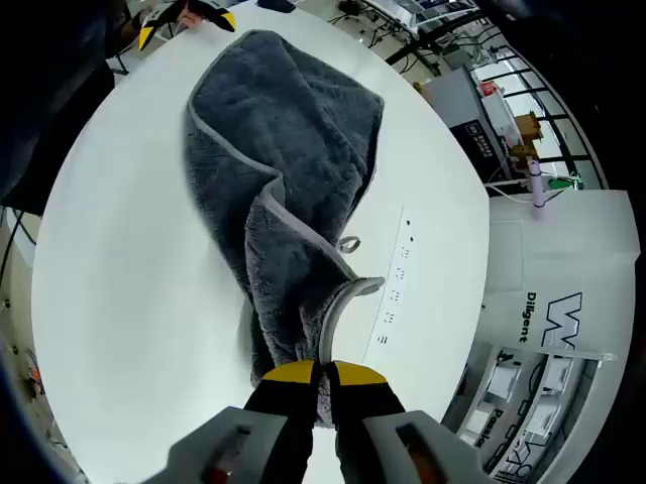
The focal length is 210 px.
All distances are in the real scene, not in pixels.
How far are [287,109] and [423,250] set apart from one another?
375 millimetres

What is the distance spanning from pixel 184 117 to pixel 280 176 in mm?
161

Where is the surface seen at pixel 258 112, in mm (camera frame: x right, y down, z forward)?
(-89, -197, 226)

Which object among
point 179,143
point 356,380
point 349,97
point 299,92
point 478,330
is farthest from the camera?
point 478,330

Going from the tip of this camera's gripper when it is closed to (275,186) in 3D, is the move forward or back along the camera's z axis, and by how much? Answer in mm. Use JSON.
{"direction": "forward", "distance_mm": 105}

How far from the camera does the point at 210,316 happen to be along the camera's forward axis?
21.7 cm

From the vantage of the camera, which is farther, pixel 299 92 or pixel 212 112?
pixel 299 92

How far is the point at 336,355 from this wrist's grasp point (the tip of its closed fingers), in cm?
20.5

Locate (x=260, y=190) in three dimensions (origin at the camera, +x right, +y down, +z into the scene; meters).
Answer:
(-0.076, -0.081, 0.233)

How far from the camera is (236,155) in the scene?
216mm

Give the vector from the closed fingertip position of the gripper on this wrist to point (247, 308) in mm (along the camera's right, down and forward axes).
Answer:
(-105, 5, 113)

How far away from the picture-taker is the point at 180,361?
0.631ft

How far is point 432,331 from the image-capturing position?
0.456 m

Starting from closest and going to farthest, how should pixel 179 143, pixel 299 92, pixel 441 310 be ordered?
pixel 179 143
pixel 299 92
pixel 441 310

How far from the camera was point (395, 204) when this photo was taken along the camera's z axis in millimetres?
374

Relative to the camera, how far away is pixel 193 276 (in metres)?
0.208

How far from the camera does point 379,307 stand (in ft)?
1.157

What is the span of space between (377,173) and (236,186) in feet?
0.797

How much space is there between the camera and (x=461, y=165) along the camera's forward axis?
58.2cm

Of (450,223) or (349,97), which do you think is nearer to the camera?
(349,97)

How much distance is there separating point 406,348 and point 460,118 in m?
2.047

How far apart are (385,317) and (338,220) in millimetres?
201

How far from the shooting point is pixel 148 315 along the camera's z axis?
0.577ft

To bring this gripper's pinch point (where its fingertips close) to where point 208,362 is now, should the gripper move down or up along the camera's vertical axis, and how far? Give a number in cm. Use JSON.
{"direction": "down", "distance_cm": 7.4}

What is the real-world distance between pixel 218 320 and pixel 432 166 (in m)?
0.559

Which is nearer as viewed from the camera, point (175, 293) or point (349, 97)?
point (175, 293)

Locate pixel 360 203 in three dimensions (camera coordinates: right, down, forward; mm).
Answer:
(57, -89, 329)
